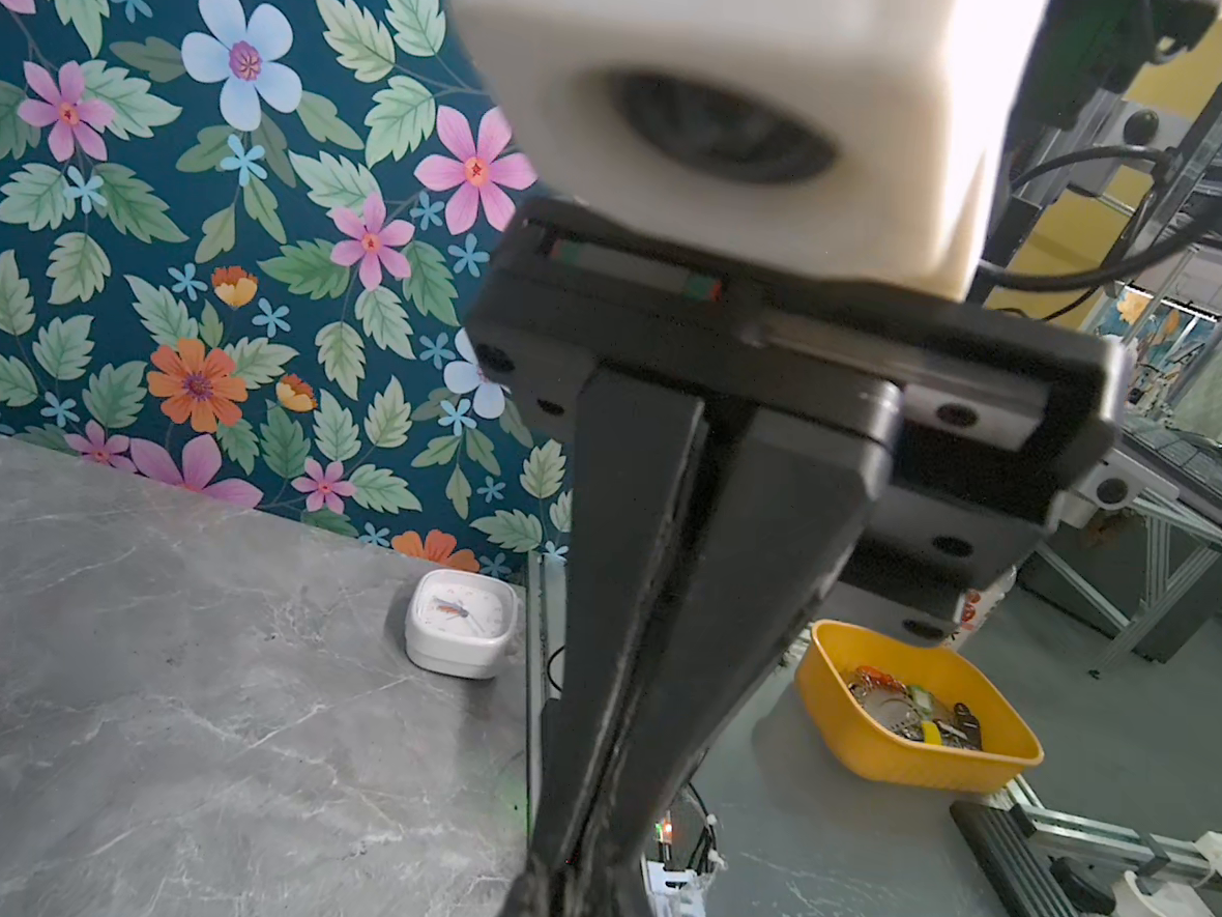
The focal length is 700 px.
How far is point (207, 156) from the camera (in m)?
0.577
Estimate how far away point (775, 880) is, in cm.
53.6
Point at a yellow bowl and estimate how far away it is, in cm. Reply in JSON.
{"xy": [874, 752], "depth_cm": 64.8}
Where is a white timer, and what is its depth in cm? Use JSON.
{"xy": [467, 605], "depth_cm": 61.2}
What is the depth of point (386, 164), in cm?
58.9
